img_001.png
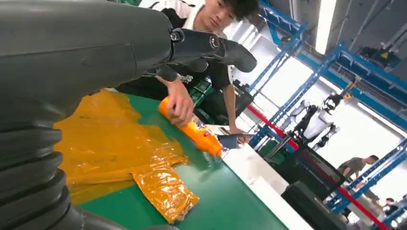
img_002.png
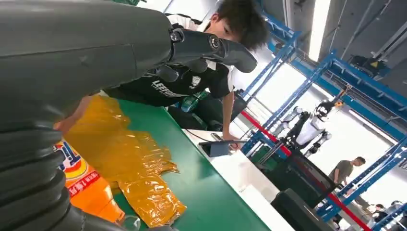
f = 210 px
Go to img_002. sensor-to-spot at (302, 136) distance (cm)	235.5
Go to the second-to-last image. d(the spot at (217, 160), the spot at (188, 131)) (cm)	15.2
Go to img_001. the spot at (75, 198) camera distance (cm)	29.3
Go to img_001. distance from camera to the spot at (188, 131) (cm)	69.7
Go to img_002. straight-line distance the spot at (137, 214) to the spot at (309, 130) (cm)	235.7
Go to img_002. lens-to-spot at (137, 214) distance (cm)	36.3
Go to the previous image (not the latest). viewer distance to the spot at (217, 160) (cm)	73.9
